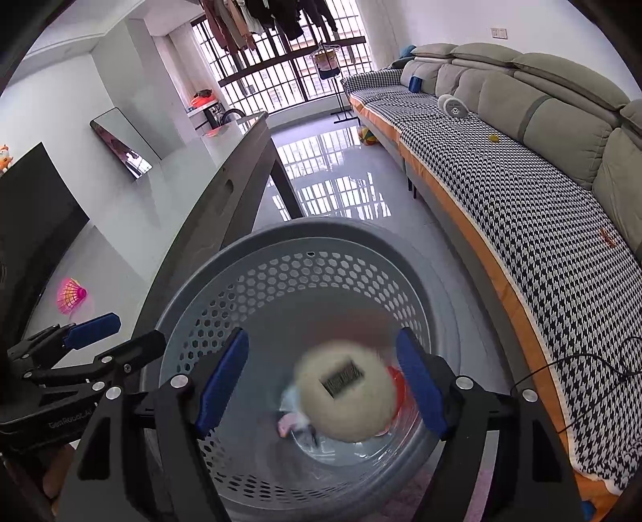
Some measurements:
How far is it from the grey perforated bin at (281, 257) over to pixel (311, 90)? I need it in cm. Answer in JSON.

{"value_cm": 389.1}

How much distance separates the camera from pixel (156, 97)? I need it in cm. Answer in JSON.

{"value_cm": 146.9}

What is the depth value of the grey perforated bin at (281, 257)? I need it in cm. Answer in JSON.

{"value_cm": 26.5}

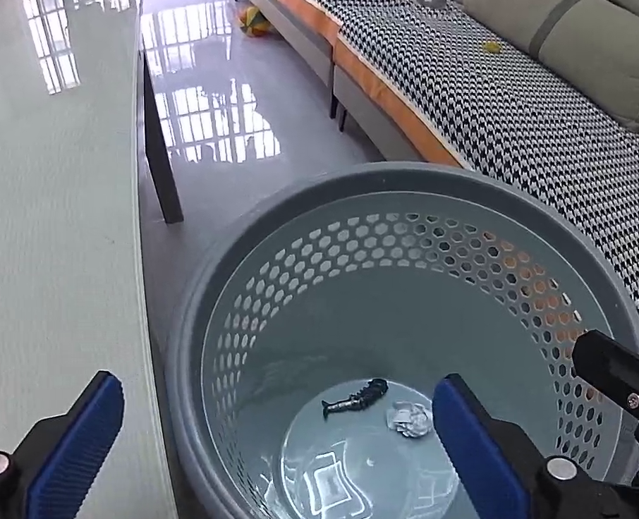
How far is it from pixel (531, 462) over to pixel (352, 357)? I need it in cm. Answer in JSON.

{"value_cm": 34.5}

How much distance separates the camera from pixel (49, 204)? I need it in cm. Answer in JSON.

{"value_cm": 21.6}

What is the depth value of pixel (190, 194)? I need it in cm. Answer in JSON.

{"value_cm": 129.0}

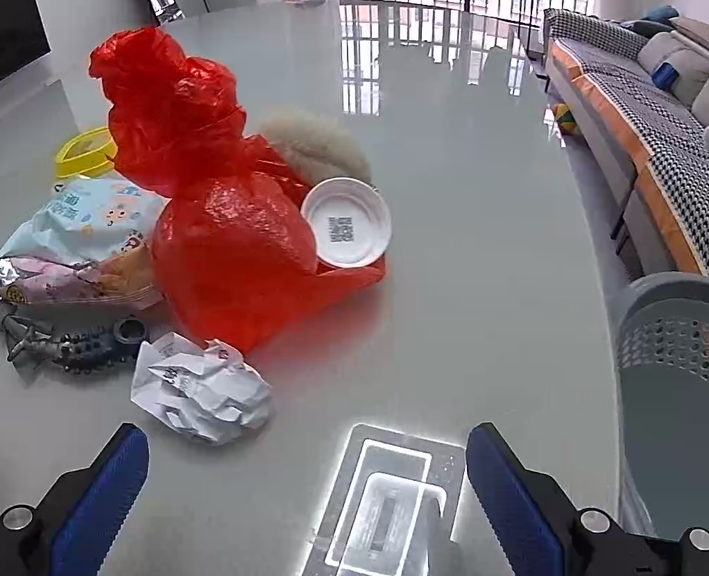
How far is it from the crumpled paper ball at (202, 388) over to the red plastic bag at (229, 239)? I need it in cm. Answer in JSON.

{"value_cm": 5.3}

How much distance separates the camera from the white lid at (347, 230)? I need it in cm. Answer in JSON.

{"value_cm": 18.0}

What is the depth value of the red plastic bag at (229, 239)? I need it in cm. Answer in JSON.

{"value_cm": 14.3}

